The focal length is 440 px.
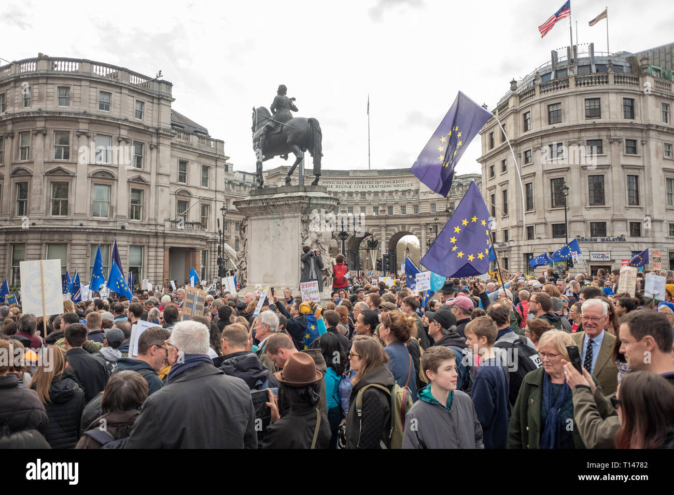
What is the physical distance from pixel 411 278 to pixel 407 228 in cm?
6521

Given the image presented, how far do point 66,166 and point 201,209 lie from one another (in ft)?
42.4

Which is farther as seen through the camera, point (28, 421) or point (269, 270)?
point (269, 270)

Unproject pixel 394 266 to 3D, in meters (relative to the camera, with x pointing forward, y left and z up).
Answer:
(70.69, -9.26, -3.14)

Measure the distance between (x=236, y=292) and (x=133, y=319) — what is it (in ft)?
26.1

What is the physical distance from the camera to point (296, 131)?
16.4 m

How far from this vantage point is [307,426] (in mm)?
3693

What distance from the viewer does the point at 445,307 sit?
650 cm

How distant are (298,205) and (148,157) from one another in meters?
29.6

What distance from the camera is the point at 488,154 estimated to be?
5303 cm

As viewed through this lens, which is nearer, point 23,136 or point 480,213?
point 480,213

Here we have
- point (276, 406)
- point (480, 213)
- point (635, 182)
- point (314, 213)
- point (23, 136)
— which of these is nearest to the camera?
point (276, 406)

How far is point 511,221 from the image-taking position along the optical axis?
47.8 meters

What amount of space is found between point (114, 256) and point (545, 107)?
4387 cm

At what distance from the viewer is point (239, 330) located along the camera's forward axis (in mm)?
4691

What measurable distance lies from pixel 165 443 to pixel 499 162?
53.8 meters

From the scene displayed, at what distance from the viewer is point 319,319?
841cm

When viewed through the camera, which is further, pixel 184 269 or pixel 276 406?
pixel 184 269

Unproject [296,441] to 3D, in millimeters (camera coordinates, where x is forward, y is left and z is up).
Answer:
(3586, 329, -1596)

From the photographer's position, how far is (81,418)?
171 inches

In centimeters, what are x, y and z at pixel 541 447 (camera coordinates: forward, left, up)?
(379, -177, -174)

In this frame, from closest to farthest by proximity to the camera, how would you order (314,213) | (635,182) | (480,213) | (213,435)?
1. (213,435)
2. (480,213)
3. (314,213)
4. (635,182)

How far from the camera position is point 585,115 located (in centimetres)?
4303
